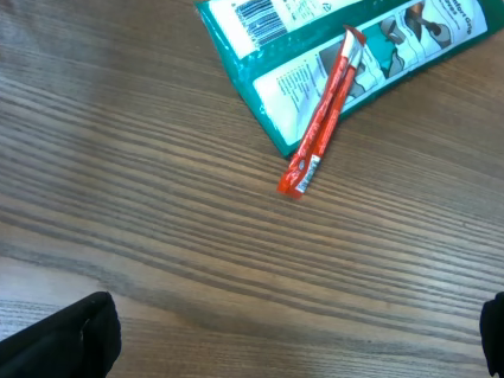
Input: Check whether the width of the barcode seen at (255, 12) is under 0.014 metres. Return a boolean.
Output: false
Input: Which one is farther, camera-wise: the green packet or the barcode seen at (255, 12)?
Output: the green packet
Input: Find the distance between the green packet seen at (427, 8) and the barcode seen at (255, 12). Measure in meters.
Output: 0.164 metres
